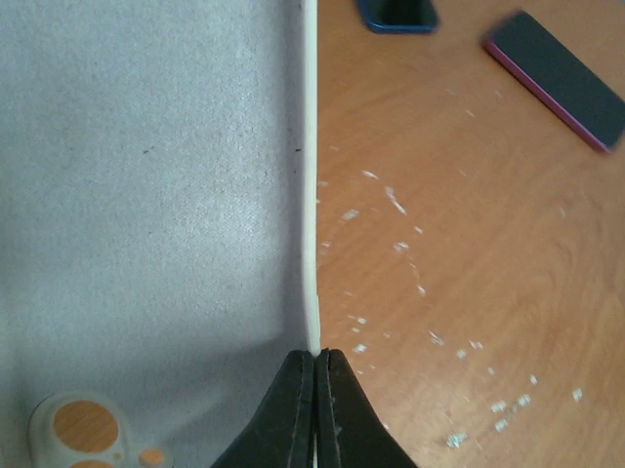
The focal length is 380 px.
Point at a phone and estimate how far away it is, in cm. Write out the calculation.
Pixel: (520, 44)
Opposite edges: (499, 25), (619, 135)
Apparent size = sqrt((619 - 499)^2 + (135 - 25)^2) = 163 px
Actual size ≈ 14.4 cm
Distance from the camera = focal length * actual size / apparent size = 380 * 14.4 / 163 = 33.6 cm
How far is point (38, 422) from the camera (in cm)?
15.8
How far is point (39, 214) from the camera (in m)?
0.149
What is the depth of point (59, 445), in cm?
15.9
